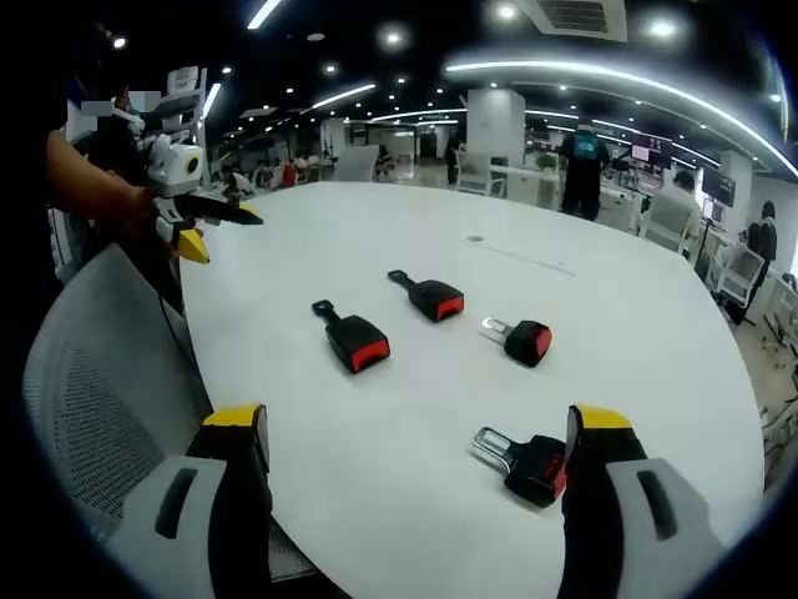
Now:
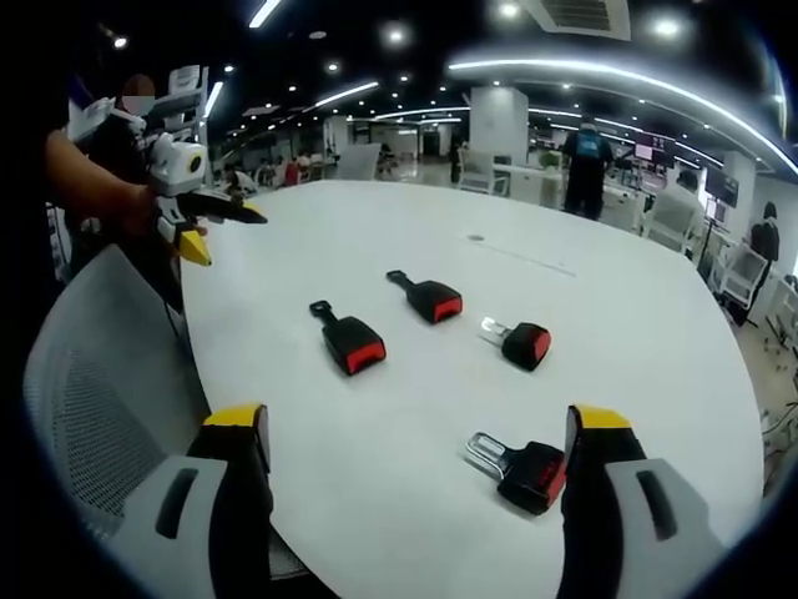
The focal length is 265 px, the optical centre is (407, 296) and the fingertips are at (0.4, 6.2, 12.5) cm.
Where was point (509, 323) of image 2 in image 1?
[510, 321]
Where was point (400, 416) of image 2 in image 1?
[406, 412]
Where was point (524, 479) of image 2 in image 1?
[530, 472]
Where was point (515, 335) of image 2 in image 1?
[517, 332]
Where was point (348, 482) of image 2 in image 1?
[353, 479]
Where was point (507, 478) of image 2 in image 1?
[514, 472]
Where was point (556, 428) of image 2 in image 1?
[560, 423]
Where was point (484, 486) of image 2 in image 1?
[491, 480]
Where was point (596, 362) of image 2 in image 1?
[598, 359]
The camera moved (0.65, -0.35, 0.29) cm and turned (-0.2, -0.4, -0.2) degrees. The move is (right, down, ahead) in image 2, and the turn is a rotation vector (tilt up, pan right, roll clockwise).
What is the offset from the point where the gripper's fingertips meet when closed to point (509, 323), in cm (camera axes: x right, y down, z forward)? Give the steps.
Same point in image 1: (510, 321)
Lens distortion: small
Without the rotation = (510, 321) rotated by (0.2, 0.4, 0.2) degrees = (512, 320)
Disparity in x = 512 - 509 = 3 px, too small to triangulate
Depth ≈ 33.6 cm
Right of the camera ≈ 13.7 cm
Down from the camera ≈ 3.7 cm
From the fingertips = (right, down, depth) - fingertips = (13.7, 3.7, 33.6) - (0.4, 6.2, 12.5) = (13.3, -2.5, 21.1) cm
Between the fingers? no
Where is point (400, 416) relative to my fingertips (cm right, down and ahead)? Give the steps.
Same point in image 1: (406, 412)
Lens distortion: small
Without the rotation = (406, 412) rotated by (0.2, 0.4, 0.2) degrees = (407, 411)
Disparity in x = 407 - 400 = 7 px, too small to triangulate
Depth ≈ 22.5 cm
Right of the camera ≈ -0.6 cm
Down from the camera ≈ 11.0 cm
From the fingertips = (right, down, depth) - fingertips = (-0.6, 11.0, 22.5) - (0.4, 6.2, 12.5) = (-1.0, 4.8, 10.0) cm
Between the fingers? no
